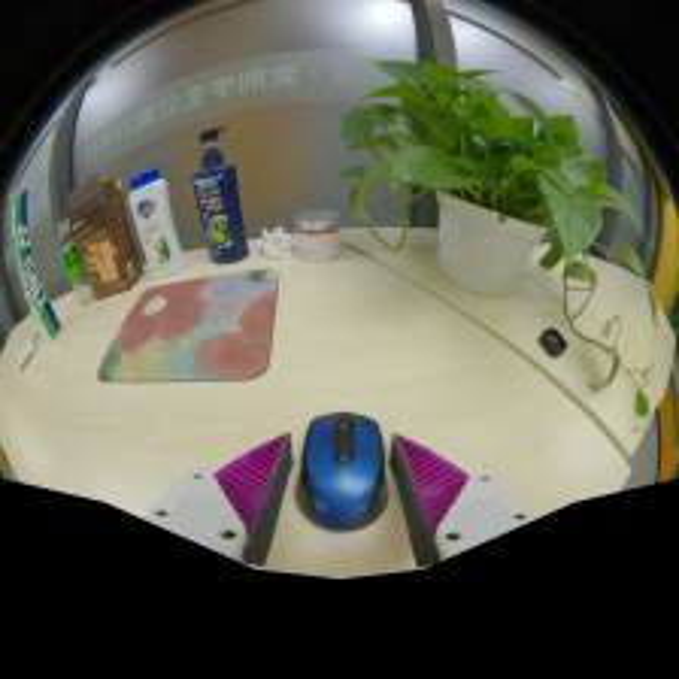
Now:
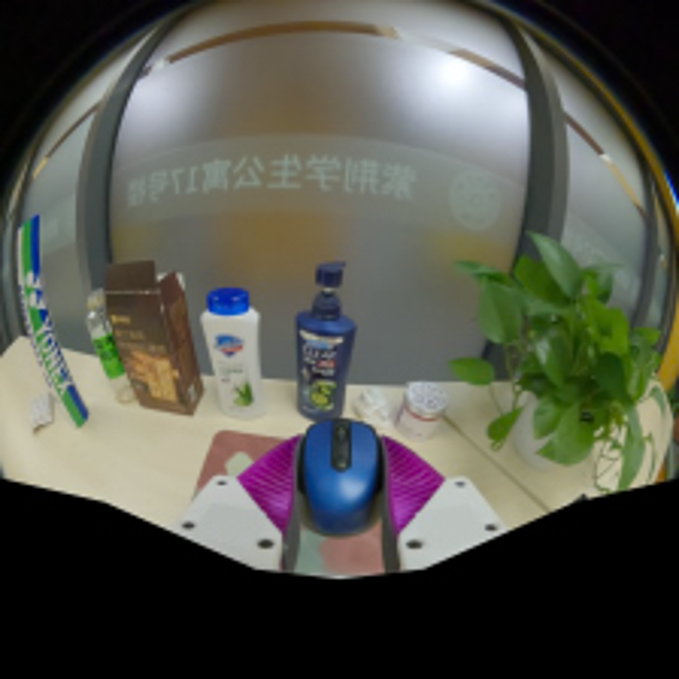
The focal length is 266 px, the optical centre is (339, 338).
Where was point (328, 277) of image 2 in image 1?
[208, 135]
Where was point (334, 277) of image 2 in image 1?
[213, 134]
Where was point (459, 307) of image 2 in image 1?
[367, 161]
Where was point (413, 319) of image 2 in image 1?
[322, 177]
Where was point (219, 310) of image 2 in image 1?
[138, 186]
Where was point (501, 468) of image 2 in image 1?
[420, 285]
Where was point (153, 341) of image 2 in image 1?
[98, 228]
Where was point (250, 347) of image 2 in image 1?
[161, 206]
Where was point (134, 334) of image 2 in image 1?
[87, 231]
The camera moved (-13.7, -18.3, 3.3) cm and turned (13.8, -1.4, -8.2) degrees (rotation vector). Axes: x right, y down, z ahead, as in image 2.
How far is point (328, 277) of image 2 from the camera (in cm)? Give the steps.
Match in image 1: (208, 135)
Lens distortion: too large to triangulate
Depth ≈ 30.1 cm
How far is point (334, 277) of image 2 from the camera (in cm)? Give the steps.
Match in image 1: (213, 134)
Lens distortion: too large to triangulate
Depth ≈ 30.2 cm
